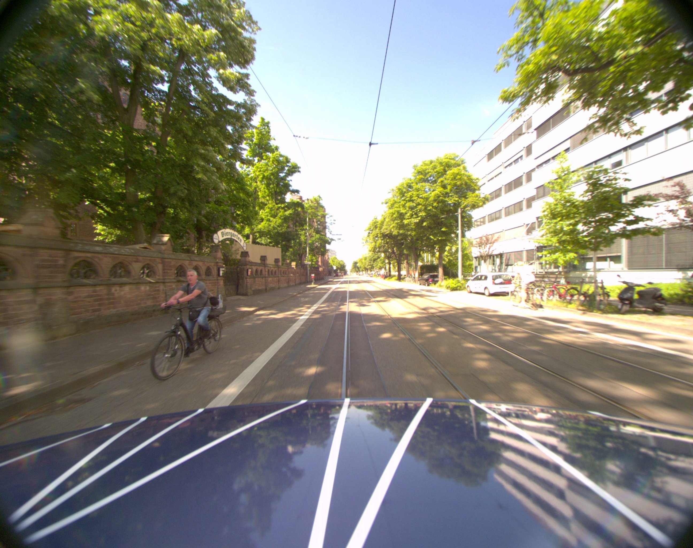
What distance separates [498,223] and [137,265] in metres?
39.8

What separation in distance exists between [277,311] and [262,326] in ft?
11.0

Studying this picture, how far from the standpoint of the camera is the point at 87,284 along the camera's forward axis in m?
6.36

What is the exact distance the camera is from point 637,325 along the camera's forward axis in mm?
7226

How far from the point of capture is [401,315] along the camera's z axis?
9299 millimetres

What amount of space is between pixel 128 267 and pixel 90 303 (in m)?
1.46

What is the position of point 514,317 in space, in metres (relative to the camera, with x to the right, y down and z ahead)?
(6.01, 1.48, 8.79)

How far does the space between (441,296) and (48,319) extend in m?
16.9

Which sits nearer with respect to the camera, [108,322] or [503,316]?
[108,322]

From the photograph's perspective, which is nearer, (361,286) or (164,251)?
(164,251)

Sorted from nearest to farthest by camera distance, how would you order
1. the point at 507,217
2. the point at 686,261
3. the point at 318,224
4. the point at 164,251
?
1. the point at 164,251
2. the point at 686,261
3. the point at 507,217
4. the point at 318,224

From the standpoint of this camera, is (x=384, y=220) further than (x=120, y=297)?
Yes

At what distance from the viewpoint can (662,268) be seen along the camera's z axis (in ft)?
50.3

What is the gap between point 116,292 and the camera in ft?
22.8

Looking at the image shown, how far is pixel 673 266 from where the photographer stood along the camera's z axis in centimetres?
1478

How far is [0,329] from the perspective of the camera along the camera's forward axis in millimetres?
4632

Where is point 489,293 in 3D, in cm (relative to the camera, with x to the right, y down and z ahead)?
(879, 102, 1511)

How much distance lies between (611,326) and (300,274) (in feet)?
96.7

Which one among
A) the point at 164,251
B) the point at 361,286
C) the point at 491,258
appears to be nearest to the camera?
the point at 164,251

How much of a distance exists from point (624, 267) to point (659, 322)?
14397 millimetres

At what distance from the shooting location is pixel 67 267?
5782mm

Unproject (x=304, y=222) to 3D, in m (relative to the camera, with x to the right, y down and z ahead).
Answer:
(-8.38, -10.42, 46.98)

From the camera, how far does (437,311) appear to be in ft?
33.2
